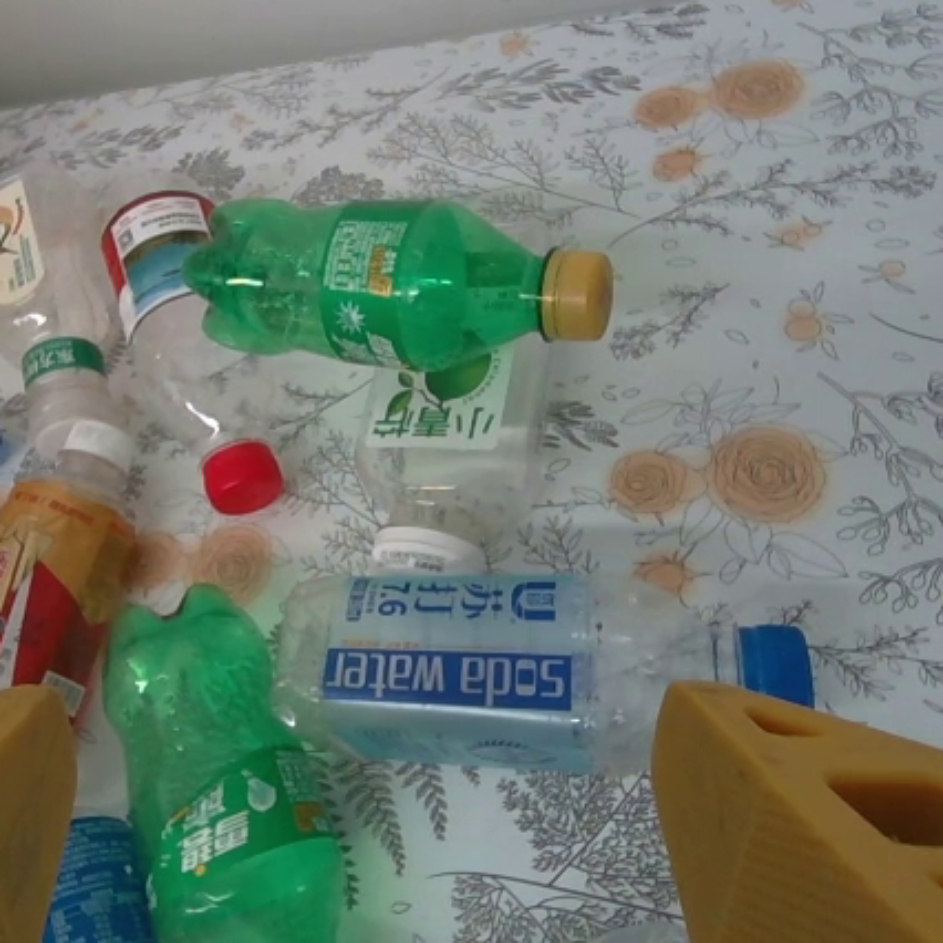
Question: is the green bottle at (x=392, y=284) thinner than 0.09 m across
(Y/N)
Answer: Y.

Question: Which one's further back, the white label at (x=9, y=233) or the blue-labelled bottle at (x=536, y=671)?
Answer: The white label.

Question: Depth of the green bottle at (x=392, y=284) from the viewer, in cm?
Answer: 29.4 cm.

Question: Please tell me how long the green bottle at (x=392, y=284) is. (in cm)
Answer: 15.8 cm.

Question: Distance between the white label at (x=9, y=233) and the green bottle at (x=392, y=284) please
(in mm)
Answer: 249 mm.

